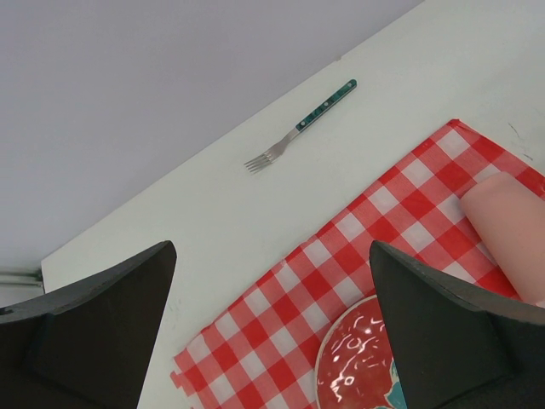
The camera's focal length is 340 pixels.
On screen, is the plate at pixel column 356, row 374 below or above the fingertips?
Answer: below
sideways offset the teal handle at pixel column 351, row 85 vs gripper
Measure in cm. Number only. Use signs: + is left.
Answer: -12.0
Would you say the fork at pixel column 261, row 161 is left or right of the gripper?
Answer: left
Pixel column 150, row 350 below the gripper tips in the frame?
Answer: yes
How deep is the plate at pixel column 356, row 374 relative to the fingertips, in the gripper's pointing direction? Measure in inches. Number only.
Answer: 0.8
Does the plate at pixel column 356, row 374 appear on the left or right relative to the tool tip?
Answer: right
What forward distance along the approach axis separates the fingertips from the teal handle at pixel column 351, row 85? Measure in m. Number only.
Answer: 0.395
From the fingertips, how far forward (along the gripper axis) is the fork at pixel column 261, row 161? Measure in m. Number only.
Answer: 0.324
